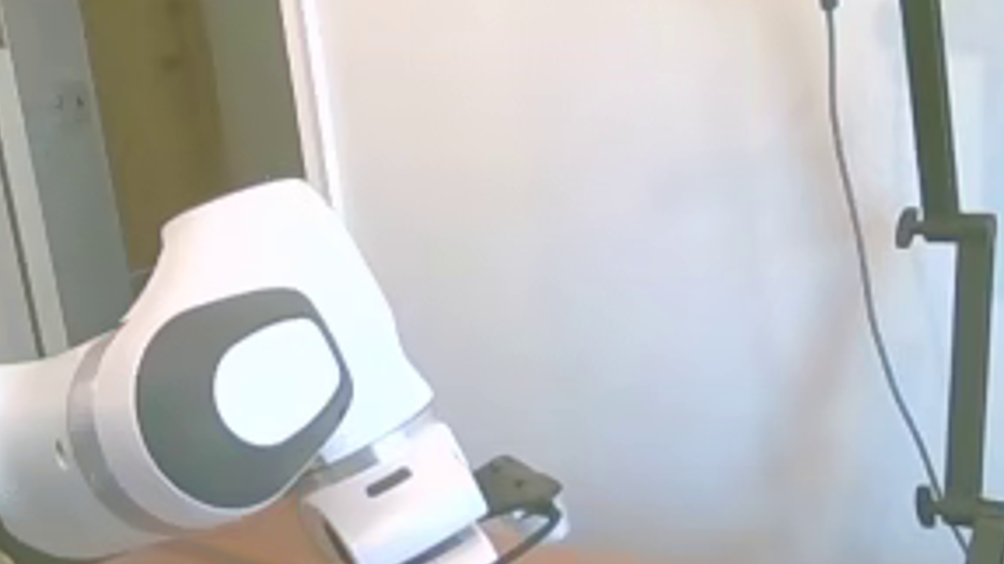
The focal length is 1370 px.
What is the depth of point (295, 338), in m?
0.579
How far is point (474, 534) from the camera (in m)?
0.595
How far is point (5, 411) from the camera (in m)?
0.612
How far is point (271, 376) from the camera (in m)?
0.566
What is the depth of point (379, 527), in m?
0.587
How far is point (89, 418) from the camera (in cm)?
56.0
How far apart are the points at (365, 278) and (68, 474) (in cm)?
16.3
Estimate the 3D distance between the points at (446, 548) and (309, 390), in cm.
9.2
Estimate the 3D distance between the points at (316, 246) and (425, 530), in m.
0.138
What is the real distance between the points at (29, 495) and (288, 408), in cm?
12.6
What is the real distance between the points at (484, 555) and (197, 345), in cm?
15.2
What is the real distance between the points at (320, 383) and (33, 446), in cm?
12.7
